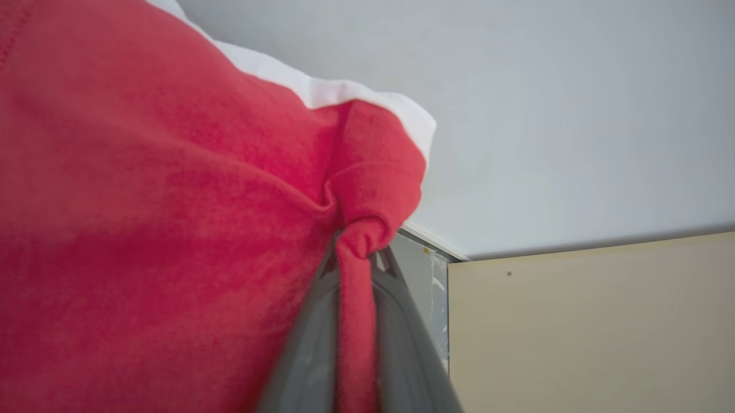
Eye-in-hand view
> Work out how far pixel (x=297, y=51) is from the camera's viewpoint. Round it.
0.32 m
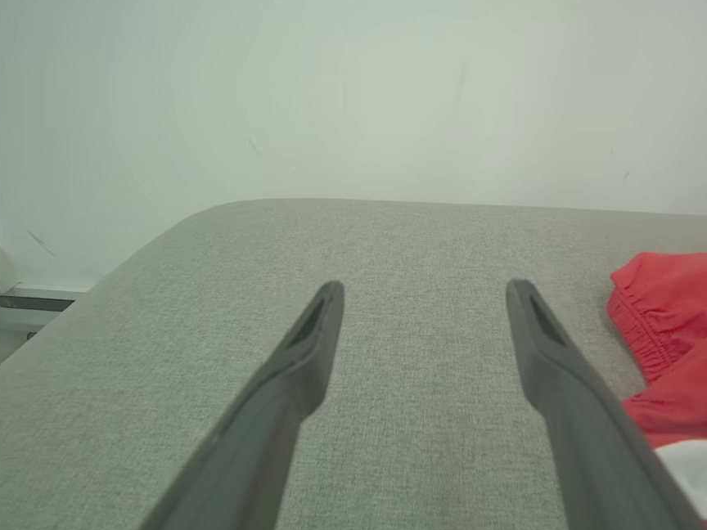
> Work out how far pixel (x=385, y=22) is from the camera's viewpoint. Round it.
0.56 m
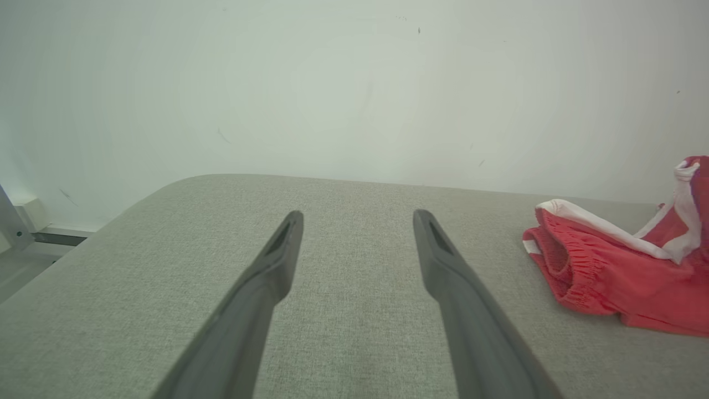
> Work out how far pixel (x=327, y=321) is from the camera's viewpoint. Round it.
0.22 m
